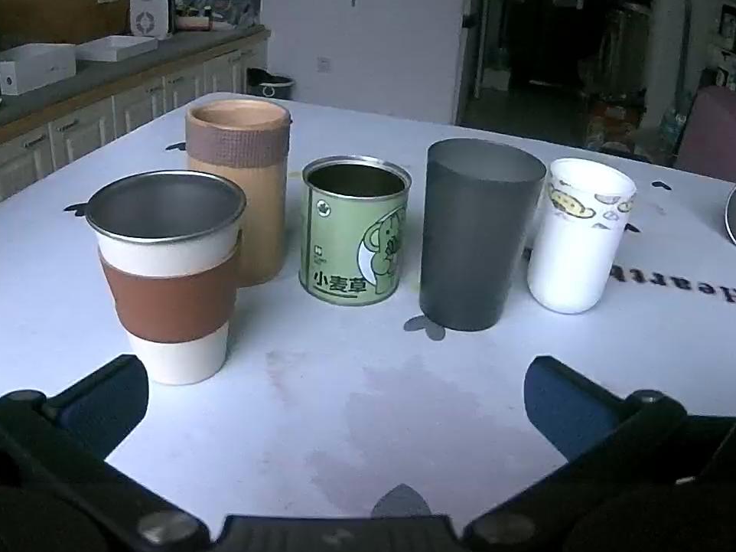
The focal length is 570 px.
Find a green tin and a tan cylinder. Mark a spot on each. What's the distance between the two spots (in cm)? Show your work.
Green tin: pixel (353, 240), depth ≈ 37.1 cm
Tan cylinder: pixel (261, 211), depth ≈ 38.4 cm
Gap across the image ≈ 6.5 cm
Depth gap = 38.4 - 37.1 = 1.3 cm
Straight-line distance = √(gap across the image² + depth gap²) = √(6.5² + 1.3²) = 6.6 cm
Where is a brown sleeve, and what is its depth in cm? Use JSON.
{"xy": [168, 274], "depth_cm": 26.7}
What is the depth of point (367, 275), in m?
0.385
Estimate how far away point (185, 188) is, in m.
0.313
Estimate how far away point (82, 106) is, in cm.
175.9
